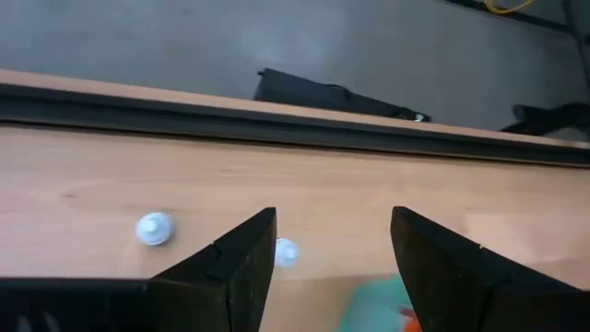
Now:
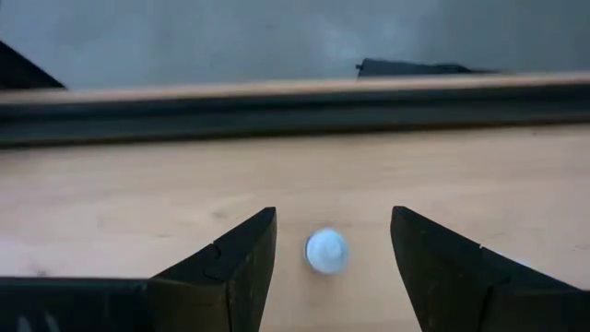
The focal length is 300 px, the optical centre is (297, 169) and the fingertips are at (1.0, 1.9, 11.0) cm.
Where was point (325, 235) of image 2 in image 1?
[156, 217]
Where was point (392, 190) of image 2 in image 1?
[228, 188]
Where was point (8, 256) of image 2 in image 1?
out of view
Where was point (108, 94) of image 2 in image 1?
out of view
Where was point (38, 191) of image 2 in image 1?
out of view
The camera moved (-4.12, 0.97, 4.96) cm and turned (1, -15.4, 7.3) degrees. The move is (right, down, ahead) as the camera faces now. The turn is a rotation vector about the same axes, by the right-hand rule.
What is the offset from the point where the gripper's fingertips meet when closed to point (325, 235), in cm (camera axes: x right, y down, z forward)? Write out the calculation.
Match in image 1: (156, 217)
Lens distortion: small
Without the rotation = (156, 217) rotated by (-1, 15.4, -7.3) degrees = (252, 230)
Parallax in x = 252 − 325 = -73 px
Pixels from centre = 252 − 297 = -45 px
Depth = (focal length × move right − pixels from centre × move ahead) / parallax = (300 × (-4.12) − (-45) × 4.96) / (-73) = (-1236 − (-223.2)) / (-73) = -1012.8 / (-73) = 13.9 cm
Right of the camera = (x − centre x) × depth / focal length = (325 − 297) × 13.9 / 300 = 1.3 cm
Down from the camera = (y − centre y) × depth / focal length = (235 − 169) × 13.9 / 300 = 3.1 cm
From the fingertips = (right, down, depth) − fingertips = (1.3, 3.1, 13.9) − (1.0, 1.9, 11.0) = (0.3, 1.2, 2.9) cm
Is that point where the fingertips would close? no
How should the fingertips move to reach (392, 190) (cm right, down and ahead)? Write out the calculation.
Match in image 1: (228, 188)
Lens distortion: small
Without the rotation = (228, 188) rotated by (-1, 15.4, -7.3) degrees = (313, 196)
Parallax in x = 313 − 392 = -79 px
Pixels from centre = 313 − 297 = 16 px
Depth = (focal length × move right − pixels from centre × move ahead) / parallax = (300 × (-4.12) − 16 × 4.96) / (-79) = (-1236 − 79.36) / (-79) = -1315.36 / (-79) = 16.7 cm
Right of the camera = (x − centre x) × depth / focal length = (392 − 297) × 16.7 / 300 = 5.3 cm
Down from the camera = (y − centre y) × depth / focal length = (190 − 169) × 16.7 / 300 = 1.2 cm
From the fingertips = (right, down, depth) − fingertips = (5.3, 1.2, 16.7) − (1.0, 1.9, 11.0) = (4.3, -0.7, 5.7) cm
Is that point where the fingertips would close? no
